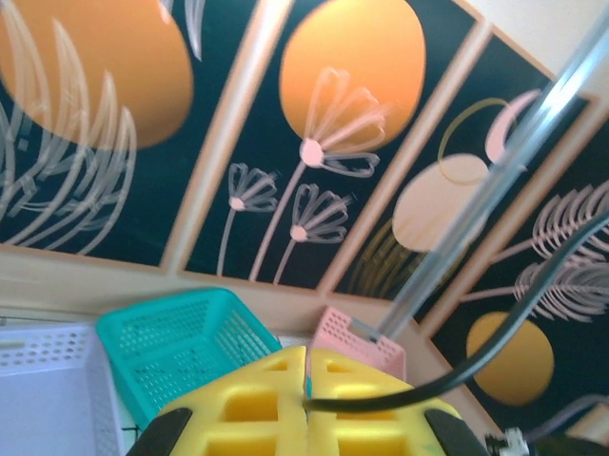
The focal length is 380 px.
I need the actual distance from the spot at pixel (321, 240) to the spot at pixel (561, 172), not the on-screen one.
a) 498 millimeters
b) 901 millimeters
a
Tell me the distance from the camera to the spot at pixel (486, 18).
a) 90 millimeters
b) 172 millimeters
c) 329 millimeters
d) 631 millimeters
d
Please report the distance between the lens and the spot at pixel (561, 172).
a) 1427 millimeters
b) 740 millimeters
c) 384 millimeters
b
